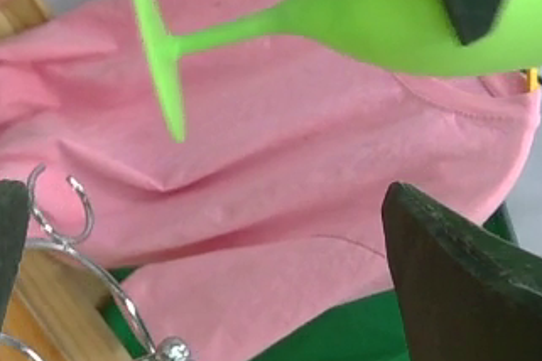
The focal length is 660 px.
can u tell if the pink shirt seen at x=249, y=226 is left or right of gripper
Right.
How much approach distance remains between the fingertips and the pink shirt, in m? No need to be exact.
About 0.18 m.
